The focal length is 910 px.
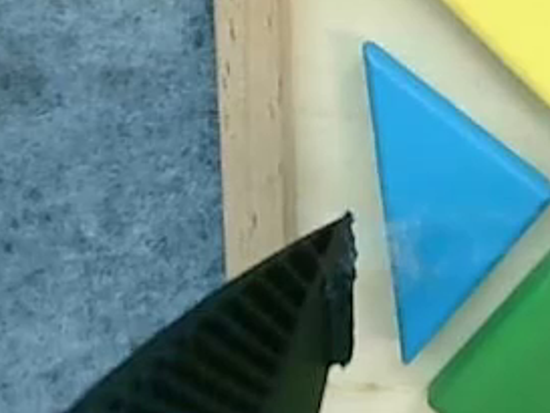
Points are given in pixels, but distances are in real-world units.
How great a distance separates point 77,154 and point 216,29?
0.112 feet

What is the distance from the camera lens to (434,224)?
0.437ft

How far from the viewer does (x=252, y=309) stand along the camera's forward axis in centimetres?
11.0

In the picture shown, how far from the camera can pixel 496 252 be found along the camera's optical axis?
0.434 ft

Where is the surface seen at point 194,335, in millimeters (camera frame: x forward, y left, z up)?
(105, 9, -14)

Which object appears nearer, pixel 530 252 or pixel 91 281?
pixel 530 252

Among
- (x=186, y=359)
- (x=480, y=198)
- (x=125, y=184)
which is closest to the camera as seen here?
(x=186, y=359)

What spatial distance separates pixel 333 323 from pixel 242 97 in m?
0.037

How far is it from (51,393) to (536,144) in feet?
0.300

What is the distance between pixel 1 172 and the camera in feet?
0.508

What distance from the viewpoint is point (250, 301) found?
0.369 ft

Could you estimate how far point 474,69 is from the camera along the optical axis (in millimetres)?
132

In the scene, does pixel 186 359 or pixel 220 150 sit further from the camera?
pixel 220 150

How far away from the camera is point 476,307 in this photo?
142 millimetres

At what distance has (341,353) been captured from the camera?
4.93 inches

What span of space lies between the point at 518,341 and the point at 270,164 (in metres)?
0.045

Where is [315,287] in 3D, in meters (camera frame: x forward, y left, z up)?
(0.117, -0.005, -0.010)
